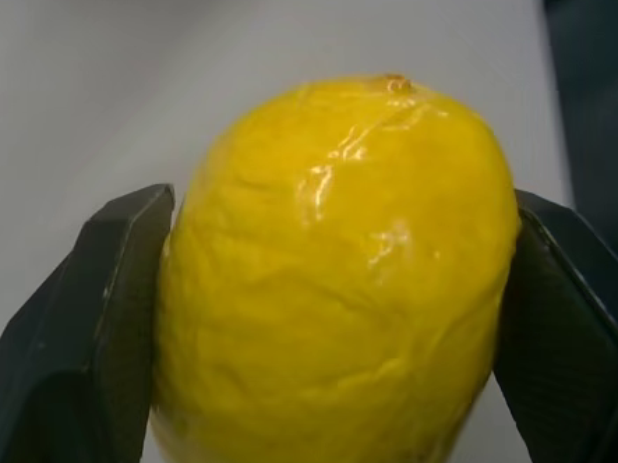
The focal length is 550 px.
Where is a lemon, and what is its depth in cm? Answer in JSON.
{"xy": [339, 248], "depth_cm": 6.2}
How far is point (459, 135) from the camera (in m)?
0.071
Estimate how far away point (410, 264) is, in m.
0.062
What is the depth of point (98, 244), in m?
0.071
